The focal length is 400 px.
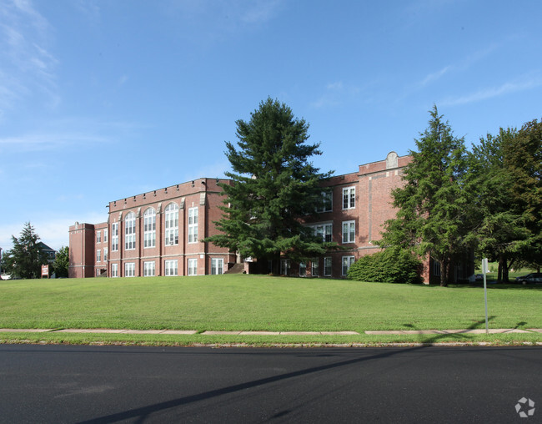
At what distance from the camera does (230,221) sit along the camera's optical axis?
37.3 meters

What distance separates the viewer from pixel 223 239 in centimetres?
3775

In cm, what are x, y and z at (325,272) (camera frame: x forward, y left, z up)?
(4091, -556, -615)

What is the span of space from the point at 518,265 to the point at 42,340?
218 ft

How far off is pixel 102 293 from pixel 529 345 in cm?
1947

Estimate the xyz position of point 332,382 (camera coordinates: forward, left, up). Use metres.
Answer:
(6.73, -1.03, -2.86)

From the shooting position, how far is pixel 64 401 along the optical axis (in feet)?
18.9

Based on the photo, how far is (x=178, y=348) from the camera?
10391mm

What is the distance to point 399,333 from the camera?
12.1 meters

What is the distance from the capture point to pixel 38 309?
1728 cm

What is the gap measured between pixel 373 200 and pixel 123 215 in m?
39.9

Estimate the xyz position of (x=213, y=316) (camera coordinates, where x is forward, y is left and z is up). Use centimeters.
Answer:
(1524, 220, -397)

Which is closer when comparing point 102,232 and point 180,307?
point 180,307

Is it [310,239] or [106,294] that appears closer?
[106,294]

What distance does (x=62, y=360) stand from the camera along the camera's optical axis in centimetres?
869

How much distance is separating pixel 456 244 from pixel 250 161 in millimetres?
19361

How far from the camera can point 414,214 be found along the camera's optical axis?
30875 millimetres

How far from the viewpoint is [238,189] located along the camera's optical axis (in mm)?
36906

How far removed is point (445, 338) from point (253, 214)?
1090 inches

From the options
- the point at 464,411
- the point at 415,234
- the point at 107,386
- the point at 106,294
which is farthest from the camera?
the point at 415,234

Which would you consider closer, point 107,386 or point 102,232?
point 107,386

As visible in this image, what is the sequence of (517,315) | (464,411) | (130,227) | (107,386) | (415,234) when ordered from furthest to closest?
(130,227) > (415,234) > (517,315) > (107,386) > (464,411)

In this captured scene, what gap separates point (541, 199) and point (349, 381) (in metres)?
33.9
